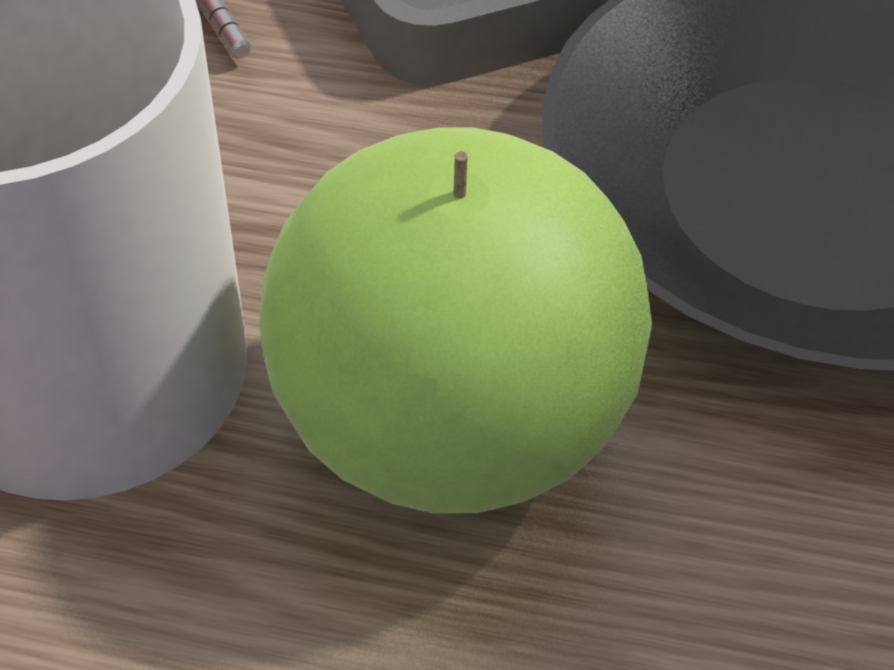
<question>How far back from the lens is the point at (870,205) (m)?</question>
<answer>approx. 0.378 m</answer>
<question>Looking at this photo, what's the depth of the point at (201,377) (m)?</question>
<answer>approx. 0.315 m</answer>
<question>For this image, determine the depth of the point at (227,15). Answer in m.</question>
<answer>approx. 0.414 m</answer>
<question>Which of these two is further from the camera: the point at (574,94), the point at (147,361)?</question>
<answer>the point at (574,94)</answer>
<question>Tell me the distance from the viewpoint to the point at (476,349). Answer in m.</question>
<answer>approx. 0.267 m</answer>
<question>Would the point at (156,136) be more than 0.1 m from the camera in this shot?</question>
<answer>yes</answer>
